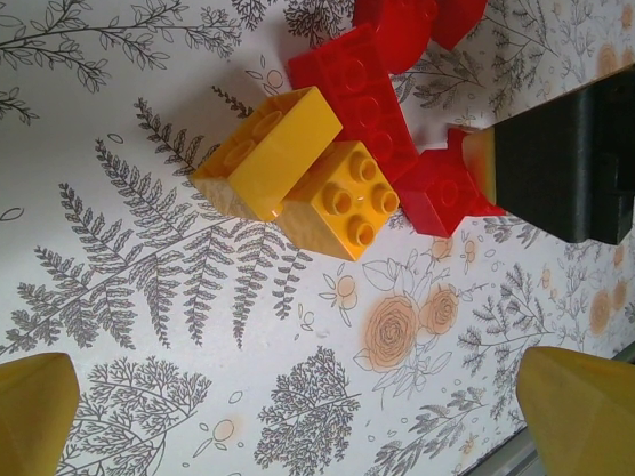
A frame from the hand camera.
Query: Is the yellow brick at (247, 177) to the gripper's left or to its right?
Result: left
Query: What distance separates the yellow brick at (247, 177) from the camera? Round it.
Result: 14 centimetres
